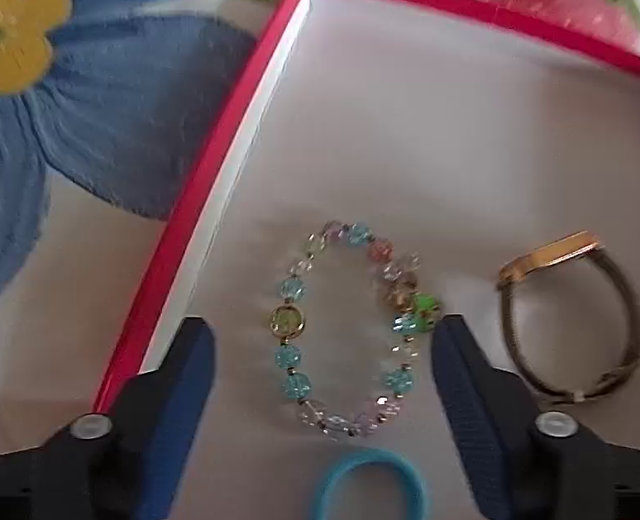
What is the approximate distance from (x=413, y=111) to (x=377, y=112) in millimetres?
16

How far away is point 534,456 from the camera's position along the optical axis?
3.00 inches

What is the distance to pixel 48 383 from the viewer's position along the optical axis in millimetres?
141

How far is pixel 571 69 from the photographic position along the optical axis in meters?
0.231

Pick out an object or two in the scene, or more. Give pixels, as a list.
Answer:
- beaded bracelet [351,331]

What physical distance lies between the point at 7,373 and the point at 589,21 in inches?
13.46

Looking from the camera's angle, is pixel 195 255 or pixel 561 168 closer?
pixel 195 255

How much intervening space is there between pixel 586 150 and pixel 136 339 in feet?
0.670

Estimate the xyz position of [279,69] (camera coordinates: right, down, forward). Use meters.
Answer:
(-0.018, -0.083, 0.212)

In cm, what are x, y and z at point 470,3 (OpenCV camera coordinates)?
(7.5, -12.4, 22.1)

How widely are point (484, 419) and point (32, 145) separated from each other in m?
0.183

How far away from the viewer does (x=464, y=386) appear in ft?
0.325

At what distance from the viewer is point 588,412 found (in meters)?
0.159

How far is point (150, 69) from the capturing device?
0.195 m

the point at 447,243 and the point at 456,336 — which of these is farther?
the point at 447,243

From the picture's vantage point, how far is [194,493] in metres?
0.139

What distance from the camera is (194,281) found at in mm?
169

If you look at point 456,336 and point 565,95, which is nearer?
point 456,336
